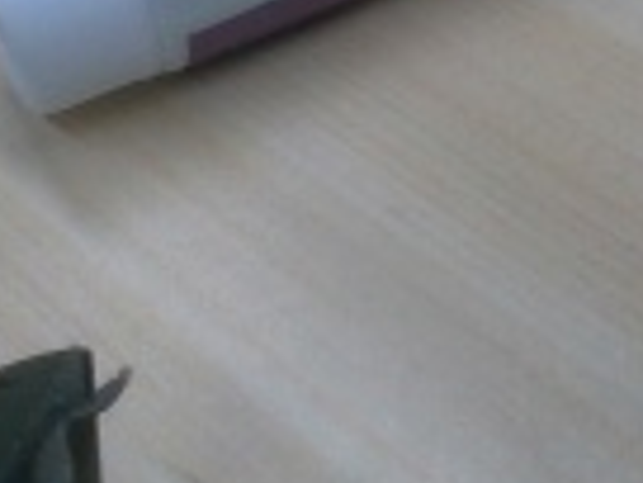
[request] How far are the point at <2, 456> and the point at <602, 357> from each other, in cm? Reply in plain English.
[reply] It's about 8.7 cm.
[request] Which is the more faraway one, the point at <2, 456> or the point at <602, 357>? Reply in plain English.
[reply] The point at <602, 357>.
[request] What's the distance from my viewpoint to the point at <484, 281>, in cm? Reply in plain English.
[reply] I'd estimate 14.3 cm.
